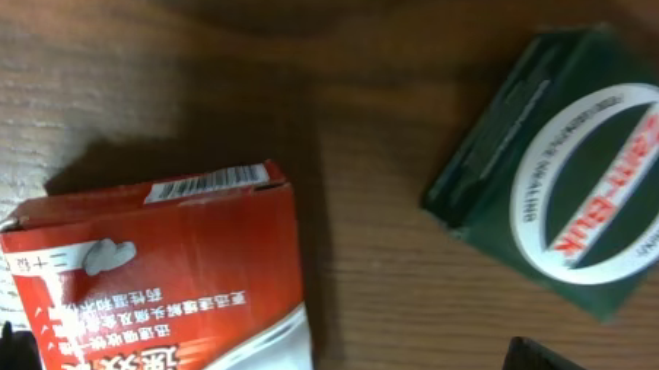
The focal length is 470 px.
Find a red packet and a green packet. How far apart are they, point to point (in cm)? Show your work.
Red packet: pixel (155, 262), depth ≈ 10.9 cm
Green packet: pixel (589, 166), depth ≈ 12.3 cm
Difference in the image plane ≈ 11.3 cm
Depth difference = 12.3 - 10.9 = 1.4 cm
Straight-line distance = √(difference in the image plane² + depth difference²) = √(11.3² + 1.4²) = 11.4 cm
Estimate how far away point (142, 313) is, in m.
0.112
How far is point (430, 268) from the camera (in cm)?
15.7
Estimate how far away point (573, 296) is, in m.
0.135
